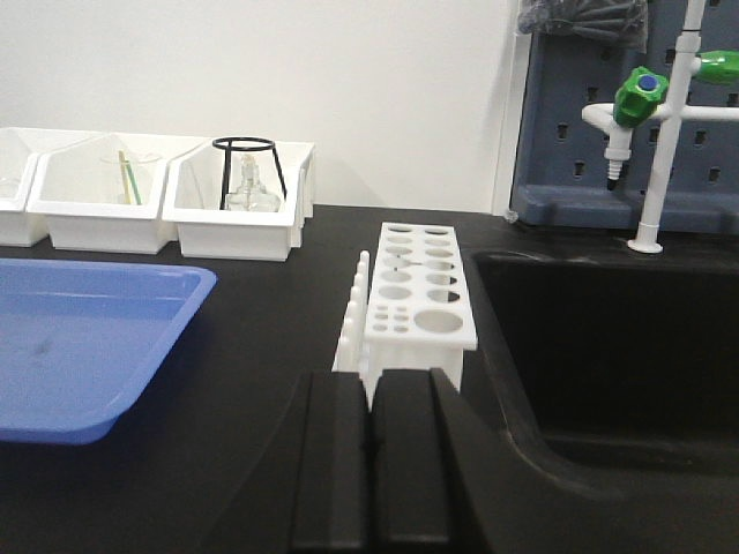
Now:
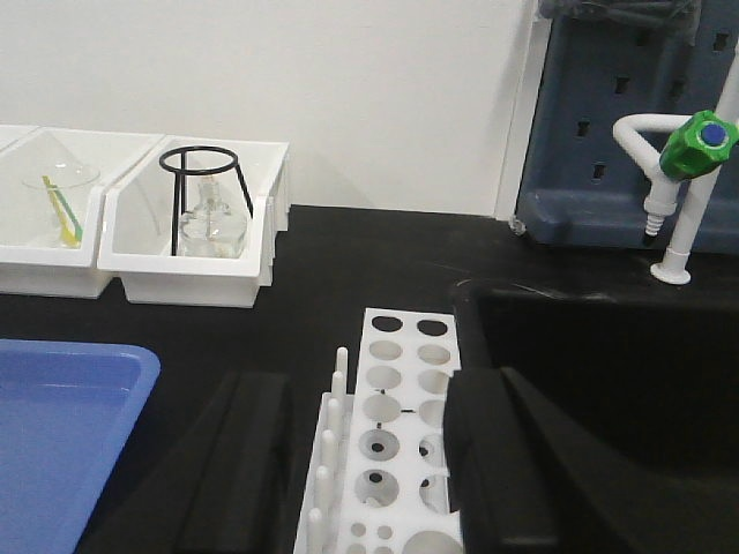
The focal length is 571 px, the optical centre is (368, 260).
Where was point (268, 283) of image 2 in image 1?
[298, 245]
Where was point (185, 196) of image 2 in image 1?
[231, 172]
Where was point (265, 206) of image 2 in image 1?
[297, 173]
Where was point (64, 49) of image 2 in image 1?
[131, 72]
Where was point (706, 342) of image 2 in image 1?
[678, 299]
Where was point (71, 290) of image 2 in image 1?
[135, 246]
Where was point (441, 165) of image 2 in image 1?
[444, 168]
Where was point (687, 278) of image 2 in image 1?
[659, 249]
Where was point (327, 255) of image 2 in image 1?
[347, 233]
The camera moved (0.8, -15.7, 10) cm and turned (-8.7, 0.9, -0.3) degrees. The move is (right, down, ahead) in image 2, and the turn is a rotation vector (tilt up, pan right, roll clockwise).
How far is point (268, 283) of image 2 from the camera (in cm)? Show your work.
Match in image 1: (298, 245)
Lens distortion: small
Without the rotation = (298, 245) rotated by (8.7, -0.9, 0.3) degrees = (288, 157)
Disparity in y = 157 − 283 = -126 px
Pixels from centre = 157 − 260 = -103 px
Depth = (focal length × move down − pixels from centre × move ahead) / disparity = (571 × (-15.7) − (-103) × 10) / (-126) = (-8964.7 − (-1030)) / (-126) = -7934.7 / (-126) = 63.0 cm
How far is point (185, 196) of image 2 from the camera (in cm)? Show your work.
Match in image 1: (231, 172)
Lens distortion: small
Without the rotation = (231, 172) rotated by (8.7, -0.9, 0.3) degrees = (217, 79)
Disparity in y = 79 − 196 = -117 px
Pixels from centre = 79 − 260 = -181 px
Depth = (focal length × move down − pixels from centre × move ahead) / disparity = (571 × (-15.7) − (-181) × 10) / (-117) = (-8964.7 − (-1810)) / (-117) = -7154.7 / (-117) = 61.2 cm
